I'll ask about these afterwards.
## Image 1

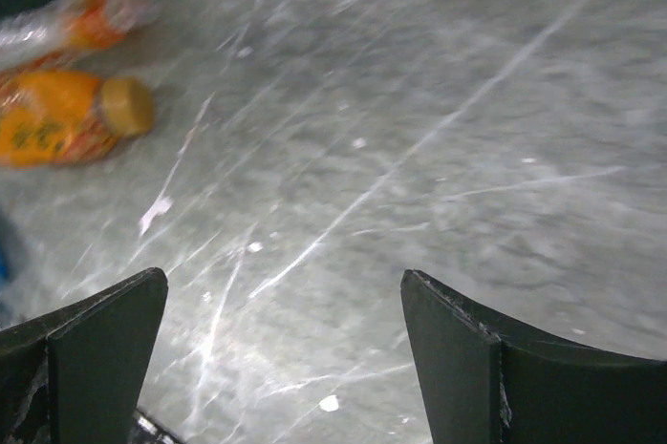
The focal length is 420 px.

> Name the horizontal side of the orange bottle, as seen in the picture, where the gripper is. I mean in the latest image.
right
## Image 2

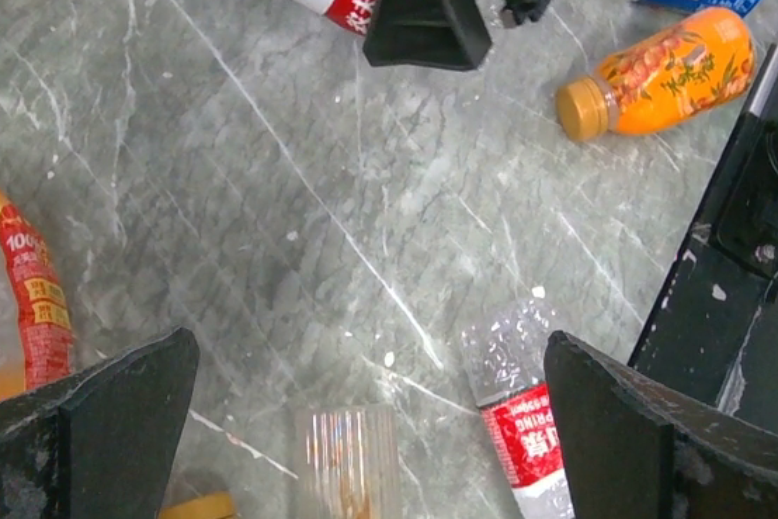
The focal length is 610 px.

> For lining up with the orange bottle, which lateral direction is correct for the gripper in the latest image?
right
